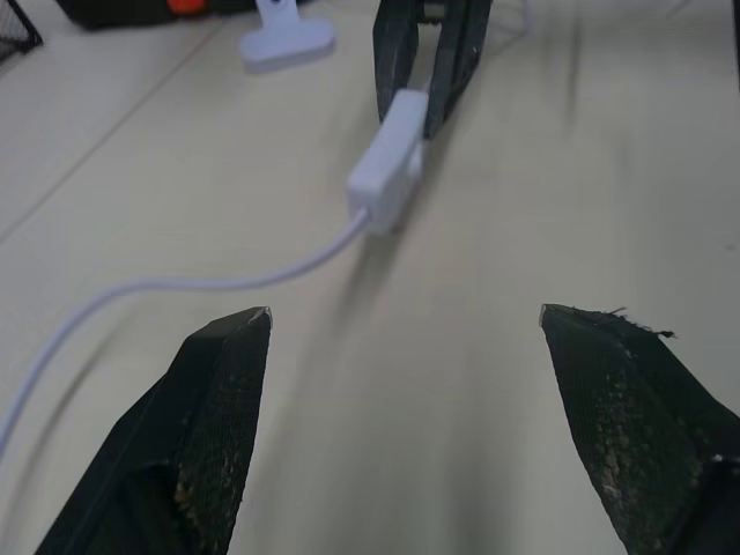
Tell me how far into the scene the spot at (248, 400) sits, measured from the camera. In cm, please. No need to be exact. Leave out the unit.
9

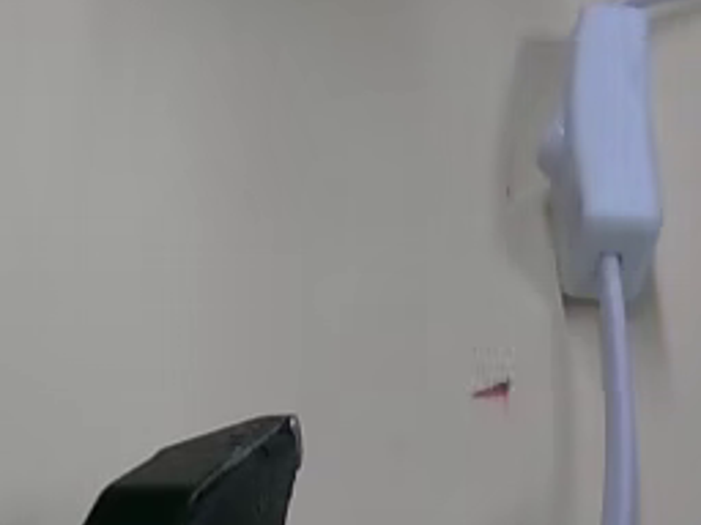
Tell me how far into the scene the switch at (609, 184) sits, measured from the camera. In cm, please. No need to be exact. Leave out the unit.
18

